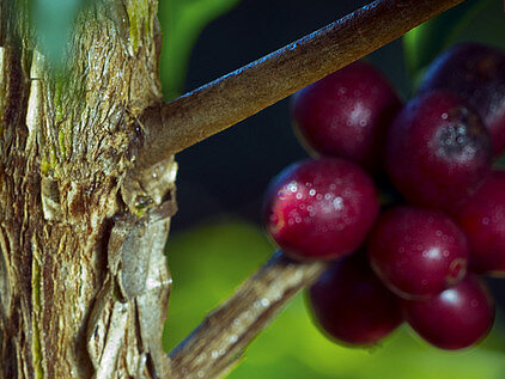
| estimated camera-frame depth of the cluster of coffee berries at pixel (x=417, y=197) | 26.7 centimeters |
